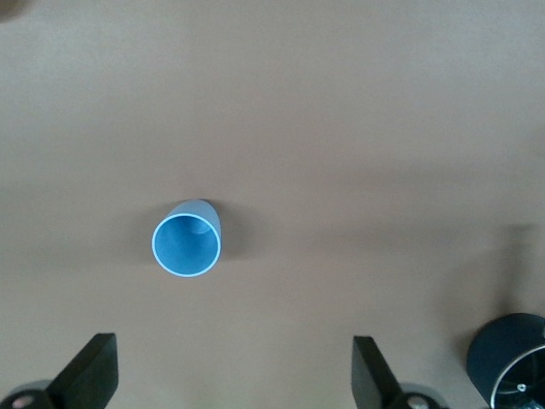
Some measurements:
Figure out whether point <378, 221> or point <227, 0> is nearer the camera.
[A] point <378, 221>
[B] point <227, 0>

B

I'd like the distance from the camera to point <475, 301>.
[A] 69.0 in
[B] 24.5 in
[C] 34.6 in
[D] 48.8 in

B

distance camera point <233, 274>
[A] 23.2 in
[B] 10.7 in
[C] 50.1 in

A

